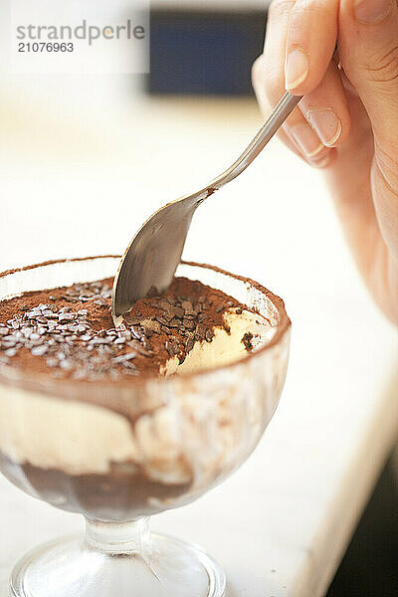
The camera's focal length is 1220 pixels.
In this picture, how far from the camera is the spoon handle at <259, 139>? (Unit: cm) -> roughly 40.3 cm
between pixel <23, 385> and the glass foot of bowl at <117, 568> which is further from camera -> the glass foot of bowl at <117, 568>
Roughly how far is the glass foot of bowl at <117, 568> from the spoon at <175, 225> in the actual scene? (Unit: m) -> roughly 0.115 m
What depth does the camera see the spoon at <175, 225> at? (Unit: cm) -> roughly 41.2 cm
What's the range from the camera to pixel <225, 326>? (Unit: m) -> roughly 0.379 m
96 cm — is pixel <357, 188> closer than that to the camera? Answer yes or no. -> yes
